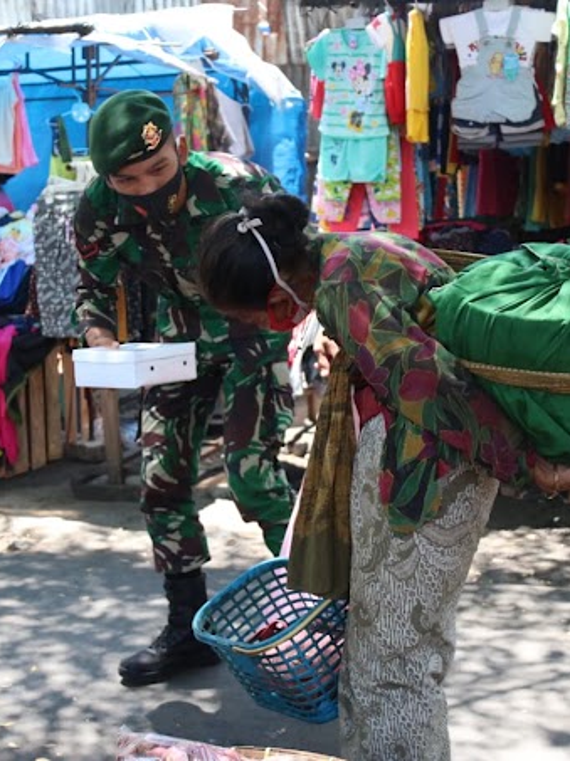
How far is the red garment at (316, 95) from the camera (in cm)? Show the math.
Edge pixels: (317, 77), (316, 121)
True size ~ 26.2 cm
Size in the image = sqrt((317 - 316)**2 + (121 - 77)**2) = 44 px
Focal length ~ 1100 px
Distance = focal length * true size / size in the image = 1100 * 26.2 / 44 = 655.0 cm
